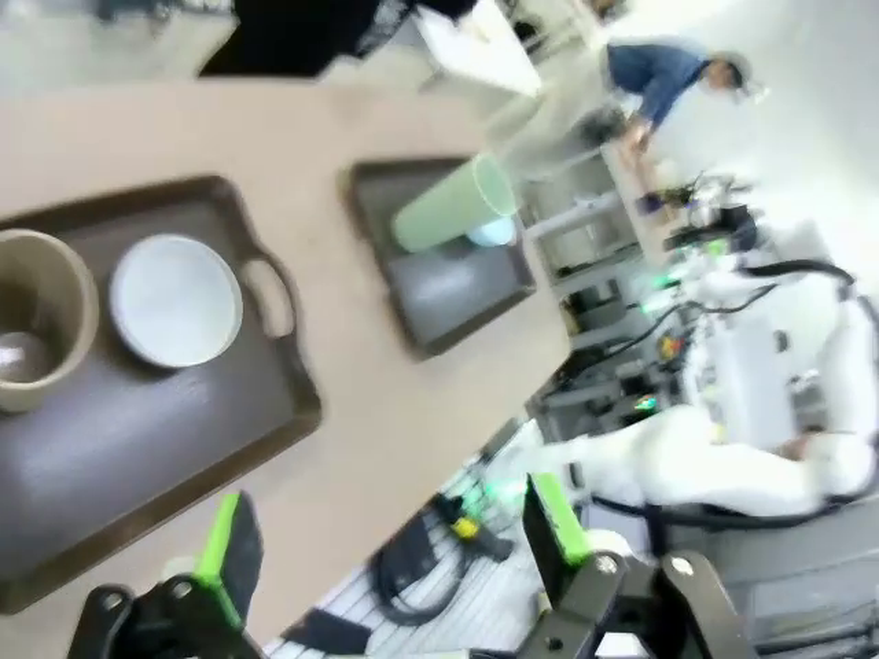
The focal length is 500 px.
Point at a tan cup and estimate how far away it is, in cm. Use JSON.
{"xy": [47, 284], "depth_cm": 24.7}
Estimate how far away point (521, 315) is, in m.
0.919
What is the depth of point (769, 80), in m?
3.449
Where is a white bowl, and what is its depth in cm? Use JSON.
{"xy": [175, 294], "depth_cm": 41.7}
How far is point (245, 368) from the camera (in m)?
0.473
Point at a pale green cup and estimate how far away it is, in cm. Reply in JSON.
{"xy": [474, 195], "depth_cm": 59.6}
